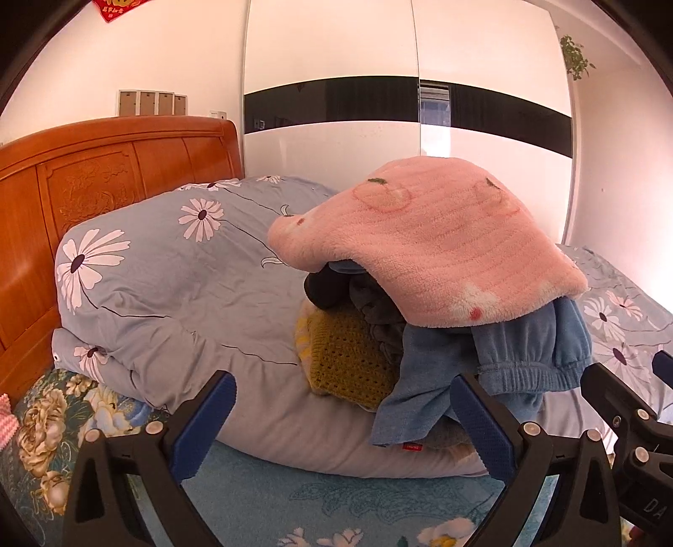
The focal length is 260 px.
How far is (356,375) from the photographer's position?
29.0cm

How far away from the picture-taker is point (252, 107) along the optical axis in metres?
1.275

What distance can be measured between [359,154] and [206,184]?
0.892 meters

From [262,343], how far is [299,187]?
84.1 cm

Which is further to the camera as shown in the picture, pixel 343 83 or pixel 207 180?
pixel 343 83

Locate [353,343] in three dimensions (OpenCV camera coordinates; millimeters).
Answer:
(17, 58, 311)

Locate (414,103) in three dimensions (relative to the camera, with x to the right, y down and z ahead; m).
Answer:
(0.411, -1.071, 1.106)

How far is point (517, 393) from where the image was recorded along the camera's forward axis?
0.177 metres

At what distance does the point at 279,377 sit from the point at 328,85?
156.3cm

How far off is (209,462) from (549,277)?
42.2 cm

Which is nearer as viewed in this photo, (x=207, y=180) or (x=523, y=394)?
(x=523, y=394)

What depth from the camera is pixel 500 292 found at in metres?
0.149

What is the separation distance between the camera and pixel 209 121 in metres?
0.930

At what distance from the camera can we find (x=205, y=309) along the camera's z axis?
1.706 feet

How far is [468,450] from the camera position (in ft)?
0.745

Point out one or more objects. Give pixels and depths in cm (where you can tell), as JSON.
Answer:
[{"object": "wooden headboard", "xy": [97, 168]}, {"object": "pink fleece garment", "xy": [438, 240], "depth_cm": 16.9}, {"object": "folded blue daisy quilt", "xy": [177, 269], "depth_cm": 50.8}]

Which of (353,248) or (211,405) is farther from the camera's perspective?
(353,248)

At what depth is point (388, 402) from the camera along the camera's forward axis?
0.228 m
